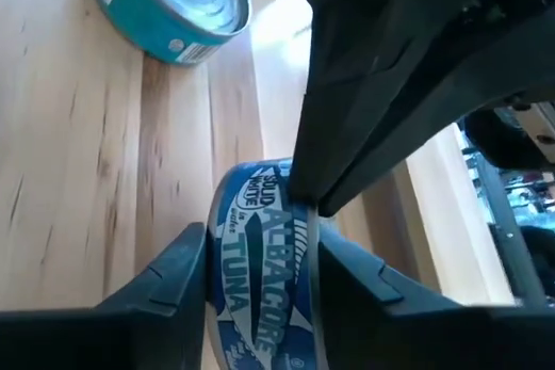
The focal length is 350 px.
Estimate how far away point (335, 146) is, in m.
0.09
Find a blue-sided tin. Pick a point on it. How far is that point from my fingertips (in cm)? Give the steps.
Where the fingertips would meet: pixel (262, 238), depth ~ 10.9 cm
Blue-sided tin: pixel (180, 19), depth ~ 16.2 cm
Ahead = object depth - fingertip depth = 16.2 - 10.9 = 5.3 cm
Right of the fingertips ~ -3.3 cm
Down from the fingertips ~ -9.3 cm
Straight-line distance = sqrt(ahead**2 + right**2 + down**2) = sqrt(5.3**2 + (-3.3)**2 + (-9.3)**2) = 11.2 cm
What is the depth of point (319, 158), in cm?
9.5
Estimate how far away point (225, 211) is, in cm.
10.6
